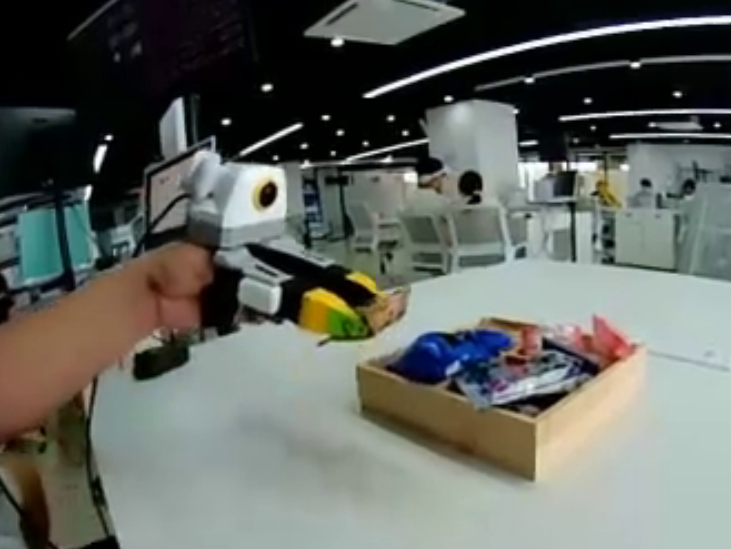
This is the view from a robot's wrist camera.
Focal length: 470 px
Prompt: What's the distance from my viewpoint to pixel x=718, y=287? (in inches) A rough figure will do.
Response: 31 inches

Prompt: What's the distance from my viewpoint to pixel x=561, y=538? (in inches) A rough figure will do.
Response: 9 inches

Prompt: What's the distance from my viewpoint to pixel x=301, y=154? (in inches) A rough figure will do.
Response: 223 inches

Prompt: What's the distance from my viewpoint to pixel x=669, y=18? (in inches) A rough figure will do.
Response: 111 inches

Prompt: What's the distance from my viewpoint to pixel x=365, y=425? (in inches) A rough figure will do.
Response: 16 inches

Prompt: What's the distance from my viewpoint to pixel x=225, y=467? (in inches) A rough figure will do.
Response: 14 inches

